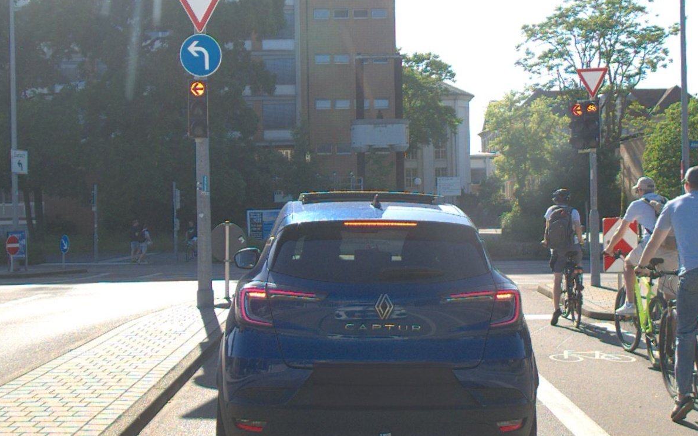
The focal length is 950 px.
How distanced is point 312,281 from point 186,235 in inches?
1855

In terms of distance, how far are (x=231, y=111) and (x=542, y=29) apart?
86.0 feet

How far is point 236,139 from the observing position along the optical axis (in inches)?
2526

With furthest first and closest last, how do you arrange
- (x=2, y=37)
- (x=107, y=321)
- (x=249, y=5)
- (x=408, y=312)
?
(x=249, y=5), (x=2, y=37), (x=107, y=321), (x=408, y=312)

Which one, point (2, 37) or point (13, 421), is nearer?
point (13, 421)

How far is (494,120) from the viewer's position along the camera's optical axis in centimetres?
7798

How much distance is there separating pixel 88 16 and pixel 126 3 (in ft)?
20.1

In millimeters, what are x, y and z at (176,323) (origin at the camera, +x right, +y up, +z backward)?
(-2092, -1220, -11582)

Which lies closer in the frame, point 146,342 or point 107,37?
point 146,342

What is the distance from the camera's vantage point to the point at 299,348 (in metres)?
4.86

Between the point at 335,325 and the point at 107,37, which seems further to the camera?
the point at 107,37

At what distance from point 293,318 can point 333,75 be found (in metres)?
75.6

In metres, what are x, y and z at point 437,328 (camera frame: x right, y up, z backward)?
(0.46, -0.54, -4.90)

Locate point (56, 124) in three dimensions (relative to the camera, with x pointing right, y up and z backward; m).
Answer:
(-15.04, 4.59, -48.97)

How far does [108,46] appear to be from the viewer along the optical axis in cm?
5048

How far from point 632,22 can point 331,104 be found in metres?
25.0

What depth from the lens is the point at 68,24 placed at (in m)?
49.1

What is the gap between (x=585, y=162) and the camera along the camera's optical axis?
1513 inches

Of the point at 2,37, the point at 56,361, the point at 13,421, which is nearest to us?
the point at 13,421

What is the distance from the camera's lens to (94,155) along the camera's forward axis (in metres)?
49.9

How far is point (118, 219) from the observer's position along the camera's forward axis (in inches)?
2045

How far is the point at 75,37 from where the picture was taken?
49383mm

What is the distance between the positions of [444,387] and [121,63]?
48.2 m
